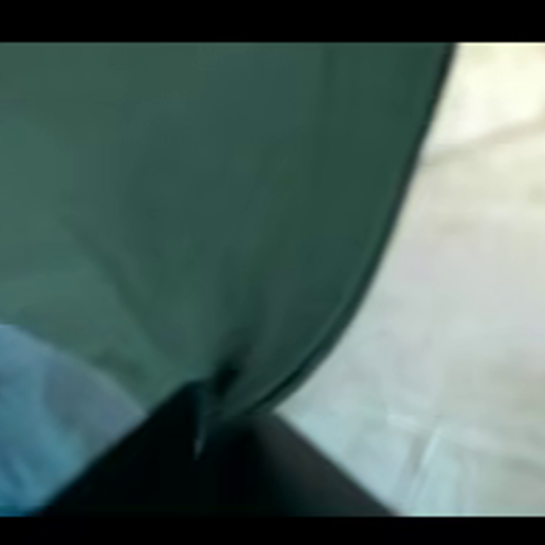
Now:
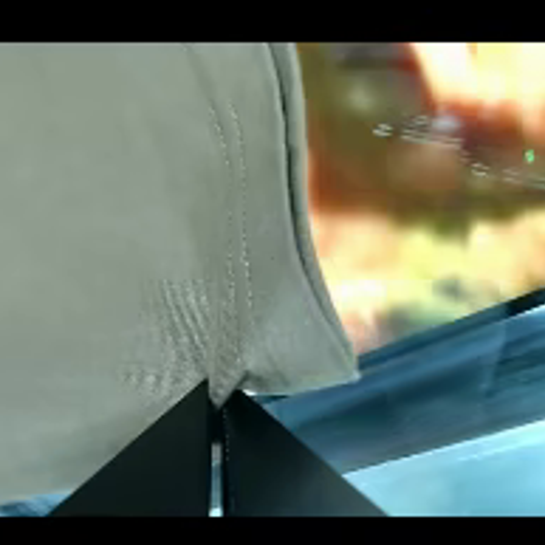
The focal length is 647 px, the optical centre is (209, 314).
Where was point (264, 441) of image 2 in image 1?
on the gripper
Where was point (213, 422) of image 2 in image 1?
on the gripper
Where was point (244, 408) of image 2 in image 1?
on the gripper
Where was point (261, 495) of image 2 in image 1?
on the gripper
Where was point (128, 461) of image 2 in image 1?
on the gripper
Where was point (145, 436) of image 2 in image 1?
on the gripper
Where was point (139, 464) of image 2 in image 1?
on the gripper
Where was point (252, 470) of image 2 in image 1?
on the gripper
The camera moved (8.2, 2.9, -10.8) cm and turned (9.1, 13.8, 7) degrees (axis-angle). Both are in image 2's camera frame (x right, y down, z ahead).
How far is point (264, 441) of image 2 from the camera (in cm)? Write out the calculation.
In image 1: it moves with the camera, so can't triangulate
Estimated depth ≈ 12.9 cm
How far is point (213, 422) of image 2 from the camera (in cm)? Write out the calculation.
In image 1: it moves with the camera, so can't triangulate
Estimated depth ≈ 14.7 cm
